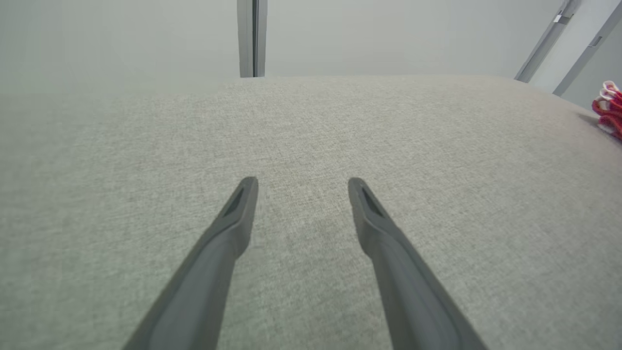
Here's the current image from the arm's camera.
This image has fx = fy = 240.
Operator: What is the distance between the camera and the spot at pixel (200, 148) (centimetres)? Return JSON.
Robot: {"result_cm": 16.3}
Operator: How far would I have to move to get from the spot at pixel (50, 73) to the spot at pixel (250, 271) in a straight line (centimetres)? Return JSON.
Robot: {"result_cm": 61.3}
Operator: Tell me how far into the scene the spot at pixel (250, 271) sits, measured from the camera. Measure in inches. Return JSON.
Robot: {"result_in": 4.2}
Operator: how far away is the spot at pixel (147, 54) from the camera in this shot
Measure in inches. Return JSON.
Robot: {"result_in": 18.4}
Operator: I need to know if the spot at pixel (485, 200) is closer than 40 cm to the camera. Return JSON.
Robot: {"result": true}
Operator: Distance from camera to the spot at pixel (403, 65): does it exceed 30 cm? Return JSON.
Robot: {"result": true}
